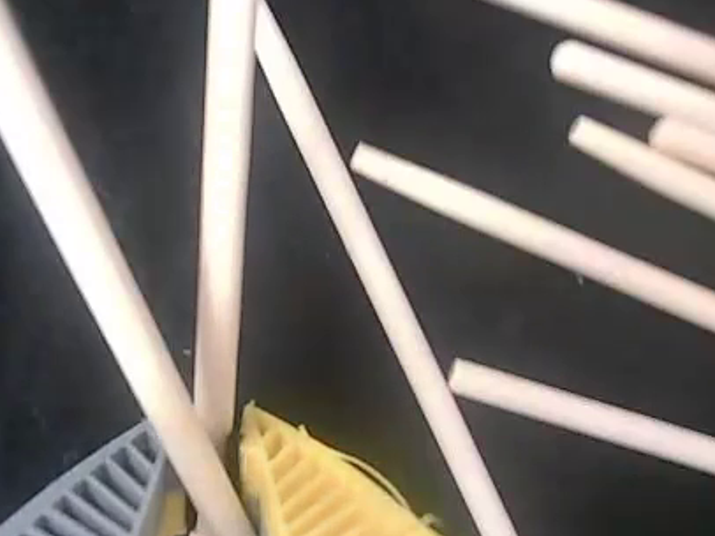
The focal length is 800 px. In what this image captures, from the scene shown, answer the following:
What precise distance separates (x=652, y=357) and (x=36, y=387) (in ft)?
0.349

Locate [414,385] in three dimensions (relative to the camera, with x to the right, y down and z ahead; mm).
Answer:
(10, 20, 138)

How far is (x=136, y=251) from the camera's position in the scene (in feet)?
0.452

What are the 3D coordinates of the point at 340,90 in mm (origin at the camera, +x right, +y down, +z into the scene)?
(-3, -30, 137)

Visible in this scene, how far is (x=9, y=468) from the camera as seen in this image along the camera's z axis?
0.456ft

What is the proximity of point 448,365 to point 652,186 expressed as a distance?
44 mm

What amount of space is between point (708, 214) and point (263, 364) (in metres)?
0.077

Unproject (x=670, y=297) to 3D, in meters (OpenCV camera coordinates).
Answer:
(0.051, 0.005, 0.136)

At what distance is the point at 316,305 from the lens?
0.452 feet

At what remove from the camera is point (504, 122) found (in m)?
0.137

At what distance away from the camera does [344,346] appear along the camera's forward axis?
138mm

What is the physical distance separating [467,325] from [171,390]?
0.179 ft

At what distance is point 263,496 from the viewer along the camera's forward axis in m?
0.110

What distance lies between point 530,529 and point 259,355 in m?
0.055

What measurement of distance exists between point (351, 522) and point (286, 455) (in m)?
0.018

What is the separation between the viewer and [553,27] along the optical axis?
13.6 centimetres

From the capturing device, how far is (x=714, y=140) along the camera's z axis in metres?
0.135

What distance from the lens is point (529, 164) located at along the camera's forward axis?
137 millimetres
